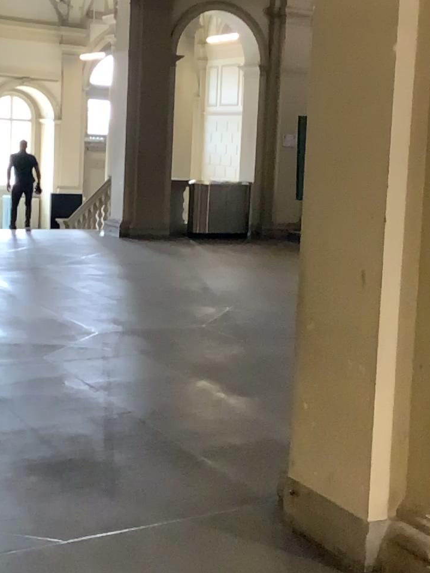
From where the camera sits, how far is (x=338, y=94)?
380 cm

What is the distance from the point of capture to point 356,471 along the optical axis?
385 cm

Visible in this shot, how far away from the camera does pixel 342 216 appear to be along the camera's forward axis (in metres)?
3.83

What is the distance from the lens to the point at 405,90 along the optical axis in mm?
3607

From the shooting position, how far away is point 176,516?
14.1 feet

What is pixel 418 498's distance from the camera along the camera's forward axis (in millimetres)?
3776
